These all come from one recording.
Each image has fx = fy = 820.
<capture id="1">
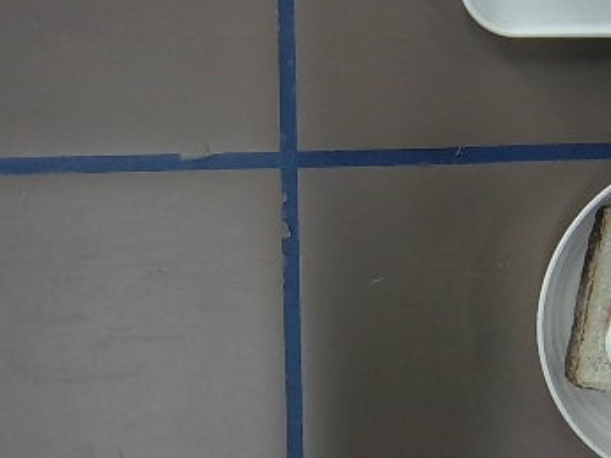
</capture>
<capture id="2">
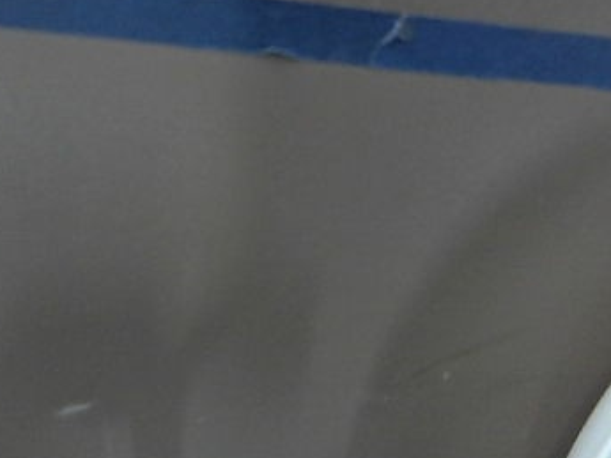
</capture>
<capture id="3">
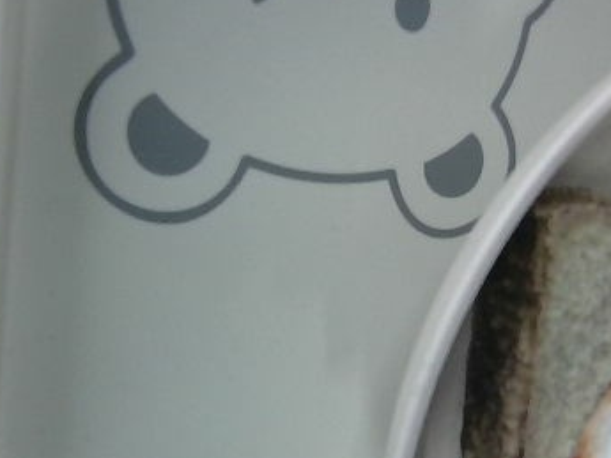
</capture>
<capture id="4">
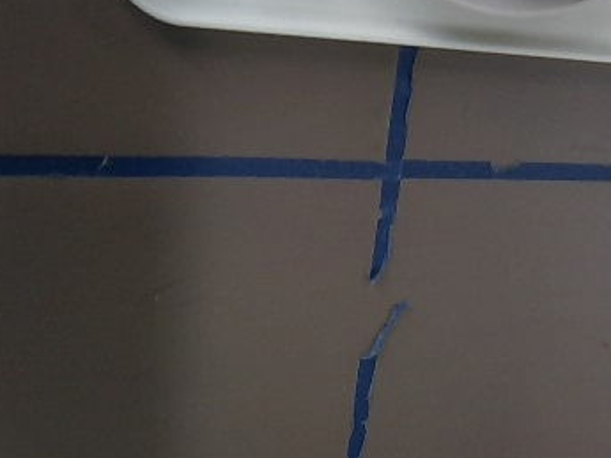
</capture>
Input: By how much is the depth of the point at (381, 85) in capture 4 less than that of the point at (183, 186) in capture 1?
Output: 3.7 in
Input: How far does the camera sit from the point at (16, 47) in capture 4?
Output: Approx. 13.6 in
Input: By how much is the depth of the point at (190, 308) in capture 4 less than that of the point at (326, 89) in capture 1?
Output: 3.1 in
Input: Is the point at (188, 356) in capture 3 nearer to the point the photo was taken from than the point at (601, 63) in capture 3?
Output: Yes
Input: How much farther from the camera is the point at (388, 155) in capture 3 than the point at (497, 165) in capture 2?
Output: 1.2 in
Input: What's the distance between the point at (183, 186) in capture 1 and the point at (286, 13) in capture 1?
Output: Approx. 4.7 in
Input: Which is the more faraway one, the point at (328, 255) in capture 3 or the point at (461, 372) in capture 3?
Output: The point at (328, 255) in capture 3
